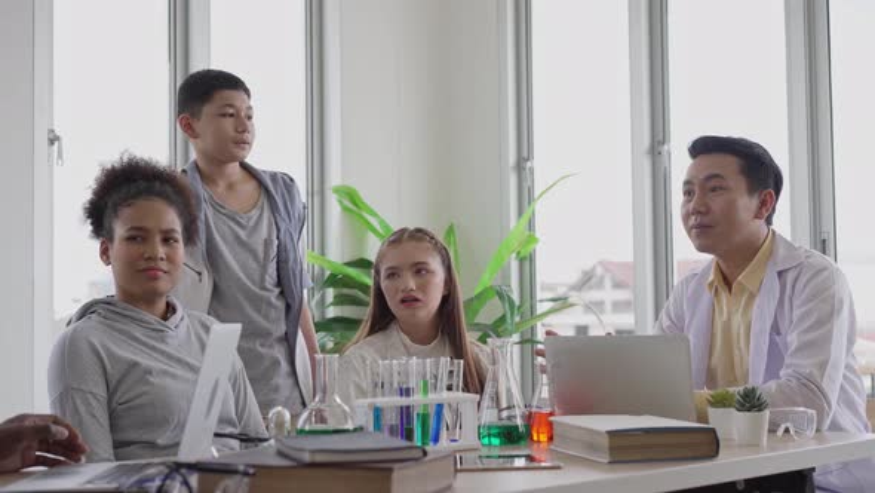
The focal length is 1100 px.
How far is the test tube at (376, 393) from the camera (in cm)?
195.9
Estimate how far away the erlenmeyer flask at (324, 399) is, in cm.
170.9
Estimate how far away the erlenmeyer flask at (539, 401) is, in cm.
213.9
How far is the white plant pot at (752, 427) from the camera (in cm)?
208.8
